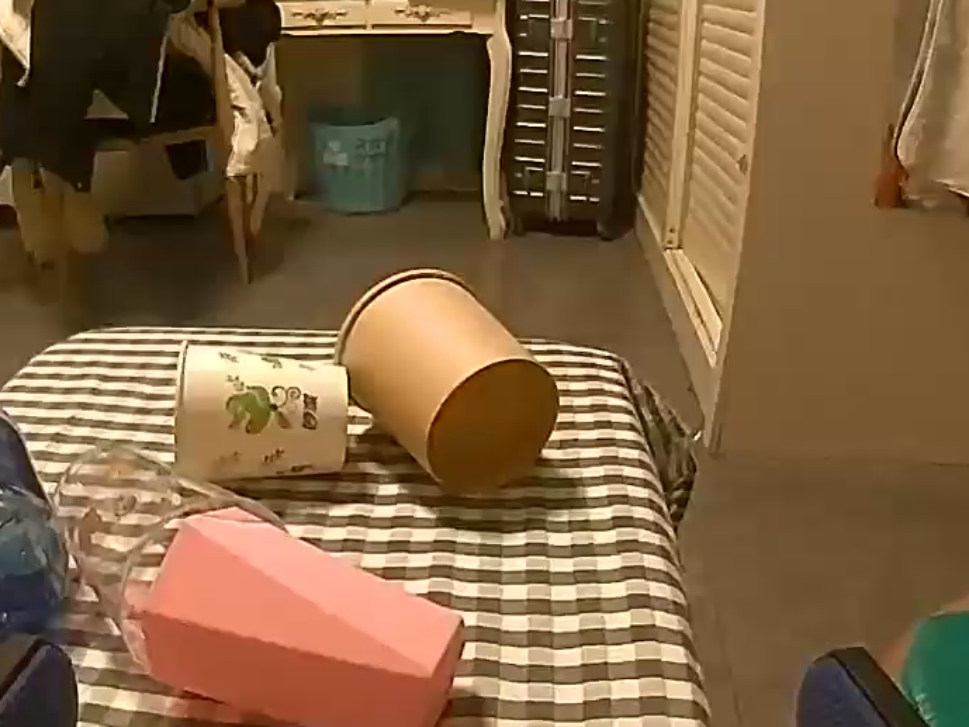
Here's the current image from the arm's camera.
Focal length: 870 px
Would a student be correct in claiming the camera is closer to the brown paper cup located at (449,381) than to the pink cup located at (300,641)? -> no
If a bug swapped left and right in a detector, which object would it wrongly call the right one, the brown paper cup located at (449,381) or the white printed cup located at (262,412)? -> the white printed cup
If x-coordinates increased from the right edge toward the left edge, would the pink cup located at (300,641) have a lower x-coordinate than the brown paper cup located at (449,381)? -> no
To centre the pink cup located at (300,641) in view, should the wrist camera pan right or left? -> left
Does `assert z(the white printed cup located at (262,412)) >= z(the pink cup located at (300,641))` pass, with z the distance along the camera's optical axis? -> yes
